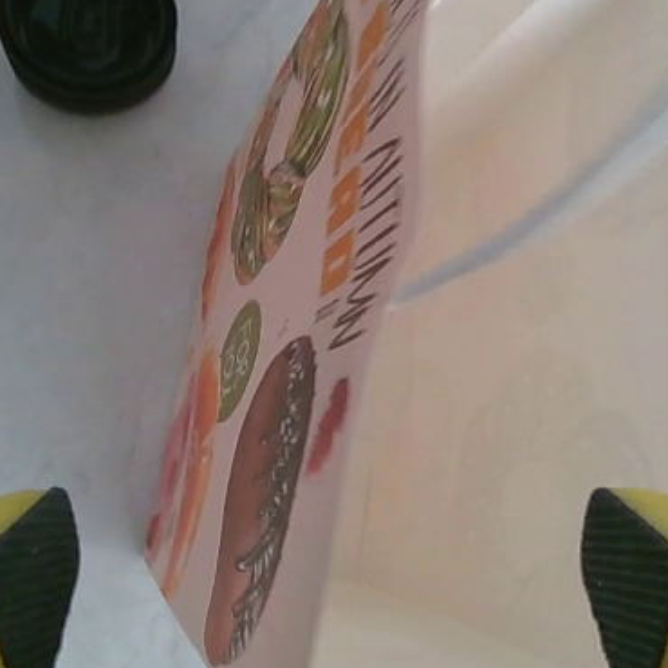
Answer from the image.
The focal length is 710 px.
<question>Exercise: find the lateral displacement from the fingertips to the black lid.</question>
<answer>Estimate: 125 millimetres to the left.</answer>
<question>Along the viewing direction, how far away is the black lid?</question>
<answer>I'd estimate 374 millimetres.</answer>
